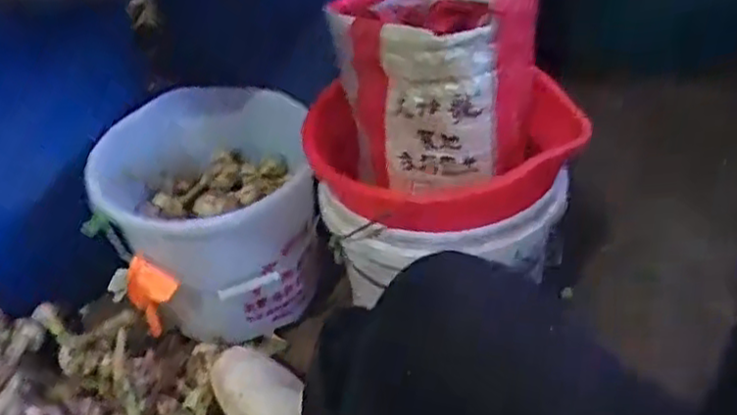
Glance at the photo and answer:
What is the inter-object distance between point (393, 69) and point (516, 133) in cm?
16.0

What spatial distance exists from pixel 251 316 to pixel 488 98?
0.40 m

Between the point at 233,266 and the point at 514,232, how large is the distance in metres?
0.32

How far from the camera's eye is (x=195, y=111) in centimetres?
96.1

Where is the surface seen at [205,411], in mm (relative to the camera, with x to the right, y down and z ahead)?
(-185, 231, 806)

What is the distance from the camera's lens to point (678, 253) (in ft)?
2.81

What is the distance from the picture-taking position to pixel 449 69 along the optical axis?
2.183 ft

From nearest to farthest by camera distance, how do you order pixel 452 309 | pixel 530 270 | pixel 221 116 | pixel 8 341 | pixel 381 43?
pixel 452 309, pixel 381 43, pixel 530 270, pixel 8 341, pixel 221 116

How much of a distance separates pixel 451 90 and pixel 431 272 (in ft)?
0.83

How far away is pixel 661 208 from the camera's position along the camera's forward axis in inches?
31.55

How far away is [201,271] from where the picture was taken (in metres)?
0.81

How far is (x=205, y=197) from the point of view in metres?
0.94

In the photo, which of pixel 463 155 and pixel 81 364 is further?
pixel 81 364

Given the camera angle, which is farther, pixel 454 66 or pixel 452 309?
pixel 454 66

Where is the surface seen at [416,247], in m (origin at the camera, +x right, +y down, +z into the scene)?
(0.047, 0.039, 0.697)

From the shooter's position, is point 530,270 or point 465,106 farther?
point 530,270

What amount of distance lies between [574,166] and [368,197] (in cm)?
20.0

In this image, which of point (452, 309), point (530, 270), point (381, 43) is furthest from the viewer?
point (530, 270)

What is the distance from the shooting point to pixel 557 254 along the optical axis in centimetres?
76.4

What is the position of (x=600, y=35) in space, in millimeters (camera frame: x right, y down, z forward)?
(225, -167, 692)

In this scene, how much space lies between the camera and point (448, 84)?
26.47 inches

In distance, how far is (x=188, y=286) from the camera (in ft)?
2.73

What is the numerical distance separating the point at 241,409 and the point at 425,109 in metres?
0.36
